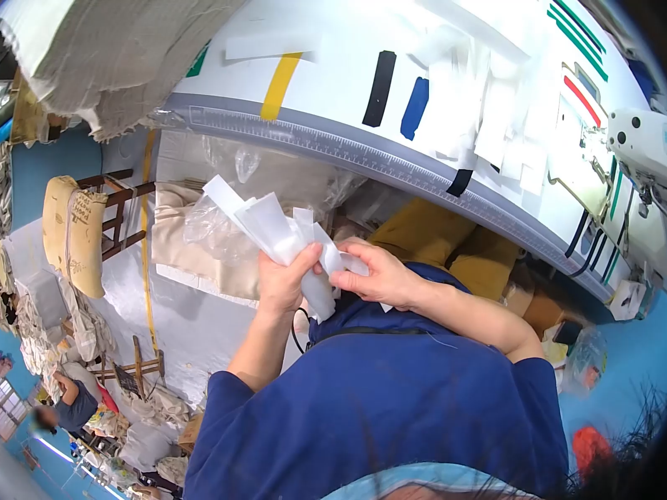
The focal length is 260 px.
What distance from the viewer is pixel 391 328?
1.071 ft

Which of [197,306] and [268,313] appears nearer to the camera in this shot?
[268,313]

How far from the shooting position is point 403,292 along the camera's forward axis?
28.7 cm

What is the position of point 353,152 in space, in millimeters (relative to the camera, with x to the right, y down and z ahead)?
(21, -97, 243)

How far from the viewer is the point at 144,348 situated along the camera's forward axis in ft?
4.24

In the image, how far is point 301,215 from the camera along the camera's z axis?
0.28 metres

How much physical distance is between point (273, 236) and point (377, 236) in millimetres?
254

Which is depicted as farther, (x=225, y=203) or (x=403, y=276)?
(x=403, y=276)

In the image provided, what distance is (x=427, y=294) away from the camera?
0.29 meters

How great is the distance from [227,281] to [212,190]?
1.214 feet

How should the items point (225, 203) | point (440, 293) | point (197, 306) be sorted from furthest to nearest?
point (197, 306), point (440, 293), point (225, 203)

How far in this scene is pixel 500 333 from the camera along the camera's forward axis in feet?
0.91

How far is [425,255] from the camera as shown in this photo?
1.462 ft

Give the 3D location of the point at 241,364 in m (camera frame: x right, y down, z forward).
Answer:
(-0.135, 0.174, 0.341)

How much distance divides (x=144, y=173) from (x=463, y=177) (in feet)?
4.09

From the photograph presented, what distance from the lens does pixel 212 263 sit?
616 mm

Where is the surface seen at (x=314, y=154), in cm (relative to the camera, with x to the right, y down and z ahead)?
(-1.9, -10.2, 26.1)

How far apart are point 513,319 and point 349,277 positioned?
0.787ft

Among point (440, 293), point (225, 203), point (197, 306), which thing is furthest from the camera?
point (197, 306)

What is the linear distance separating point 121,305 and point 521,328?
1821 millimetres

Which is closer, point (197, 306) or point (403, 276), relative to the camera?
point (403, 276)

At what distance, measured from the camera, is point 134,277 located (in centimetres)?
108.1

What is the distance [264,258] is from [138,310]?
1.40 m
